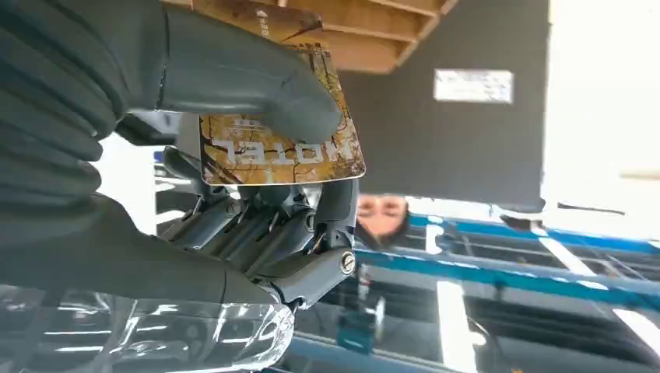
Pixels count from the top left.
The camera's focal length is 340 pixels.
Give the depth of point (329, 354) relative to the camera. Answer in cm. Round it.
192 centimeters

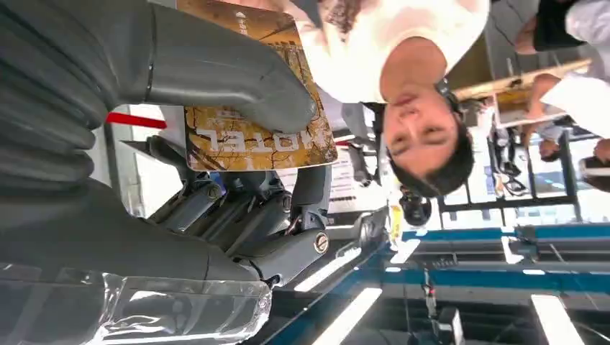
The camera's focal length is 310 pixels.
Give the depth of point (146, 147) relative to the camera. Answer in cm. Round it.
125 centimeters

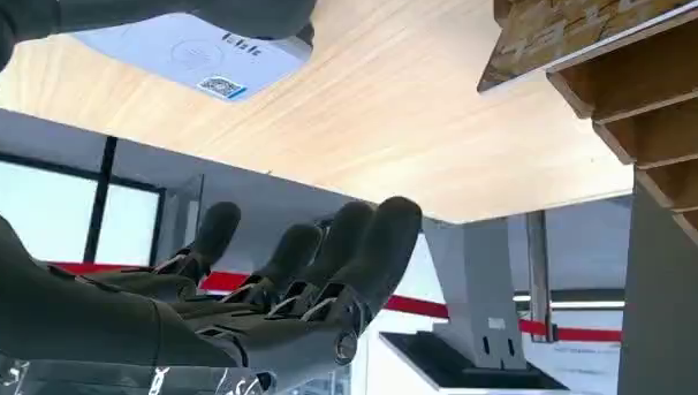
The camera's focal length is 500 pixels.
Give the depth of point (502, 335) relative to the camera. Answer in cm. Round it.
141 centimeters

